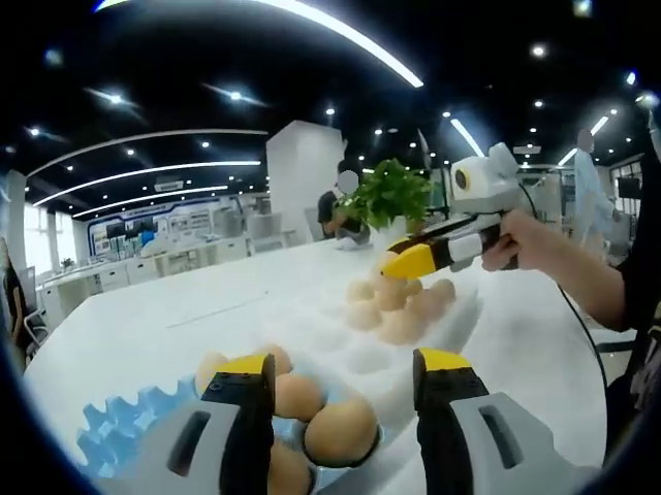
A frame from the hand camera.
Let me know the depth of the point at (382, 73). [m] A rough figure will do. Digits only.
2.3
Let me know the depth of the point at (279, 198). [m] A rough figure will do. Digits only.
3.7
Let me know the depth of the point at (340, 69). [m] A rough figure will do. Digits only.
2.3
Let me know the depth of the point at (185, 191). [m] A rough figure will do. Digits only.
4.8
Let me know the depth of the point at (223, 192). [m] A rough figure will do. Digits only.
5.4
